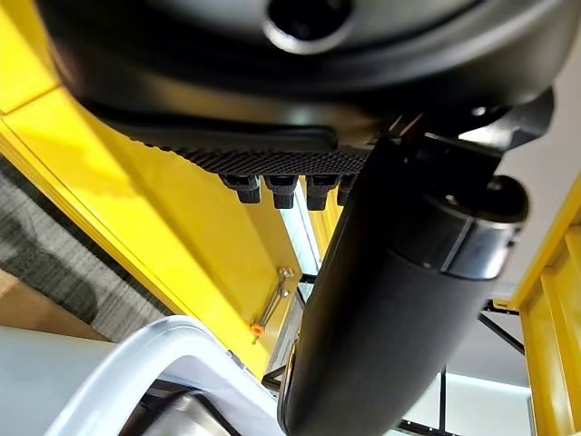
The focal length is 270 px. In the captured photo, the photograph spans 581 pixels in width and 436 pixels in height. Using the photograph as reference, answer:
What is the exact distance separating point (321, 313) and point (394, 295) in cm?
2.2

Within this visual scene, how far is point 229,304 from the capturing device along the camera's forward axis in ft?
2.305

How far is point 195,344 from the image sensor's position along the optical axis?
225 mm

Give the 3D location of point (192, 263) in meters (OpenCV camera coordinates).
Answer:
(-0.237, 0.074, 0.586)

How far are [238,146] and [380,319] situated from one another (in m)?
0.054

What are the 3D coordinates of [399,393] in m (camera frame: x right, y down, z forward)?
(0.025, 0.044, 0.074)

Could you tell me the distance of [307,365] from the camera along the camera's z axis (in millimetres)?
81

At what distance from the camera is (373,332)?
6.6cm

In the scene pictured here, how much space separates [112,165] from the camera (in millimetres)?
418

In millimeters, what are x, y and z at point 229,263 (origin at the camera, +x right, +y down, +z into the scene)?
(-190, 88, 694)

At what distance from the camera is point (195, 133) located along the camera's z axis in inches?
2.48

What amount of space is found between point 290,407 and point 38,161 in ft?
1.421

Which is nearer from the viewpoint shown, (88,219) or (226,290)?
(88,219)

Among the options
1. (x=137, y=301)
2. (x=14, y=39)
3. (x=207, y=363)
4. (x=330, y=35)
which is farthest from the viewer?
(x=137, y=301)

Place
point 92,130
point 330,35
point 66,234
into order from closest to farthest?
point 330,35, point 92,130, point 66,234

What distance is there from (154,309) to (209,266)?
221 mm

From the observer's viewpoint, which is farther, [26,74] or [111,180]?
[111,180]

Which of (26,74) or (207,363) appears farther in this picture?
(26,74)

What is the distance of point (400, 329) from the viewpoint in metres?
0.063

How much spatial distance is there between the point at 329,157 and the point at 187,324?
0.198 metres

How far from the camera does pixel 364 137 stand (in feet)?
0.193

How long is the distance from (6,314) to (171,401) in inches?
8.59

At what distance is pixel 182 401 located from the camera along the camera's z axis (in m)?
0.306
